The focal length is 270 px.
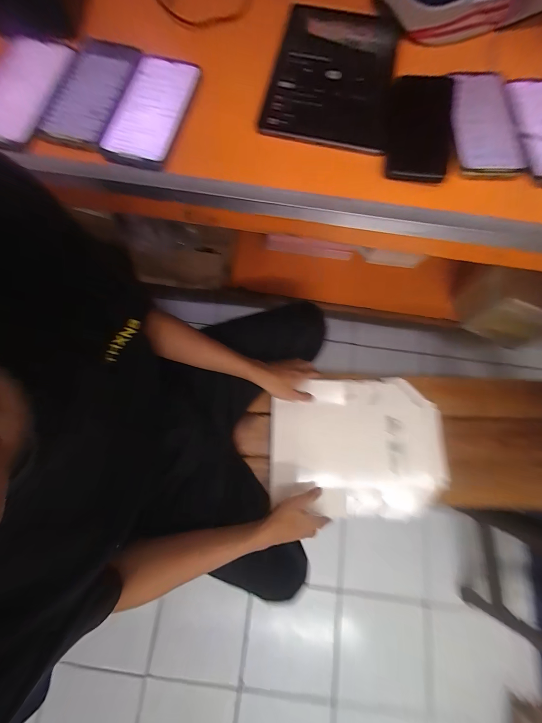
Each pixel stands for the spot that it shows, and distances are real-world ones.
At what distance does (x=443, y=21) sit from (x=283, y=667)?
1.645 metres

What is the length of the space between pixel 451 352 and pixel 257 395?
100.3 cm

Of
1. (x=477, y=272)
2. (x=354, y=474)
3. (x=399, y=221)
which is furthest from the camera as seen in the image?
(x=477, y=272)

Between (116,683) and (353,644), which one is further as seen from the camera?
(116,683)

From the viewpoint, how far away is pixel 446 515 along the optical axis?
952 mm

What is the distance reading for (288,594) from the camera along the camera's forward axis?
56.2 cm

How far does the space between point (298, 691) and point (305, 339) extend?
1155 millimetres

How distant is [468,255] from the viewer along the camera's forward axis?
351mm

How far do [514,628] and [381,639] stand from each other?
0.443 metres

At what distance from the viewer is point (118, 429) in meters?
0.369

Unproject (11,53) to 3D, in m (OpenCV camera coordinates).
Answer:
(-0.345, -0.411, 0.360)

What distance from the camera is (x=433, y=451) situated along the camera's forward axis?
0.605m

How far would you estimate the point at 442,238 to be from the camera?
1.087 feet

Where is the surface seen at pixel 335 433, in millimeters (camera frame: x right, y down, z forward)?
(148, 165, 618)

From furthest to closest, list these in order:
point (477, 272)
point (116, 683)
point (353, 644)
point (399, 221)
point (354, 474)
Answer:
point (116, 683)
point (353, 644)
point (477, 272)
point (354, 474)
point (399, 221)

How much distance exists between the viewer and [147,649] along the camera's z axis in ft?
2.968

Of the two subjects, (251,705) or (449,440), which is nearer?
(449,440)

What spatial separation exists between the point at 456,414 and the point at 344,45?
733mm

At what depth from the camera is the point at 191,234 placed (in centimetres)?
74.3

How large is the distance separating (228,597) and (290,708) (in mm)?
602

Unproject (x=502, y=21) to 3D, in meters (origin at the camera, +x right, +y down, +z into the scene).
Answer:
(0.344, -0.506, 0.401)

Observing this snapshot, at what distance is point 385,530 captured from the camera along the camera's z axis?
3.228 feet

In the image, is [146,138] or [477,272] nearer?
[146,138]
